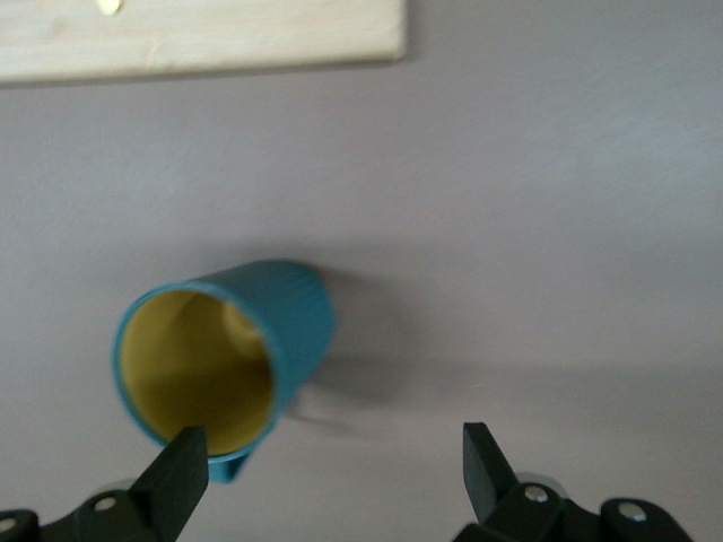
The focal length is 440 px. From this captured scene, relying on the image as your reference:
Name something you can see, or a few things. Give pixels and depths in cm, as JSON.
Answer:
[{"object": "cup", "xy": [232, 350], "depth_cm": 27.5}]

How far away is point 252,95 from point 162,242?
0.111 meters

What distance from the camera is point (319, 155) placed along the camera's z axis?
0.257m

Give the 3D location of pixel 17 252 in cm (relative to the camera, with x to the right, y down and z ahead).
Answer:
(-24.5, -1.4, 30.6)

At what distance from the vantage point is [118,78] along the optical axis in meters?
0.267

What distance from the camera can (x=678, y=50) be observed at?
0.215 meters

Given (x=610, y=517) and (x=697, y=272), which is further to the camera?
(x=697, y=272)

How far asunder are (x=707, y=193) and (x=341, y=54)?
8.05 inches

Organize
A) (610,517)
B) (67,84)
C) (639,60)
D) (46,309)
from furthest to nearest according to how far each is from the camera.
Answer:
(46,309) → (67,84) → (639,60) → (610,517)

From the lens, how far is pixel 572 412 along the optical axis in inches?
9.92

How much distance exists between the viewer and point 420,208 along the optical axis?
250mm

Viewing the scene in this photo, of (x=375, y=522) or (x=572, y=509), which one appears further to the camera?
(x=375, y=522)

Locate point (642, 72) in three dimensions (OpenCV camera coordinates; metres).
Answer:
(0.141, -0.101, 0.219)

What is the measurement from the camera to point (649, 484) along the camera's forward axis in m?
0.250

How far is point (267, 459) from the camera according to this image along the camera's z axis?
0.969 feet

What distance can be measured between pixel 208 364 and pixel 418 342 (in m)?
0.125

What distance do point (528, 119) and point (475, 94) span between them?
31 millimetres

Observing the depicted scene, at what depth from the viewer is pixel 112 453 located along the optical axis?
31.8cm
